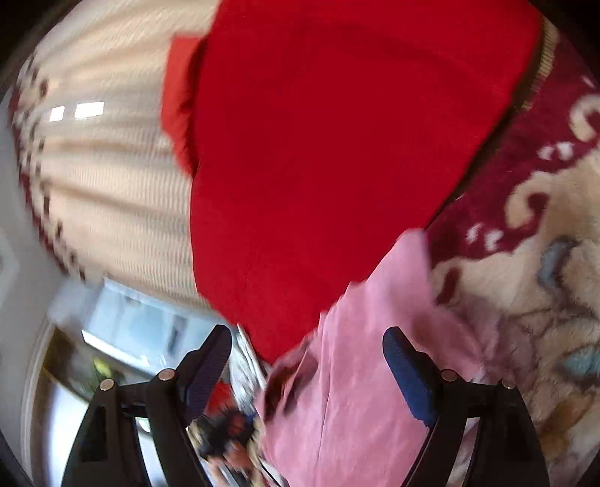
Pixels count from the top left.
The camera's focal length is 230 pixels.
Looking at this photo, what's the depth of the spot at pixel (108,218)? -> 88.2 cm
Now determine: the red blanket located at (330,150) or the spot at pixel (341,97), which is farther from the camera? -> the red blanket located at (330,150)
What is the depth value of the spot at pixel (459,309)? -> 14.9 cm
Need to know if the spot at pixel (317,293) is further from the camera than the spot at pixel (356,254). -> yes
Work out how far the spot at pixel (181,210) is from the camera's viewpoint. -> 88.1 cm
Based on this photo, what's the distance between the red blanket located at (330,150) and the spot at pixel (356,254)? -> 15.9 cm
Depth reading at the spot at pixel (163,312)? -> 129.4 cm
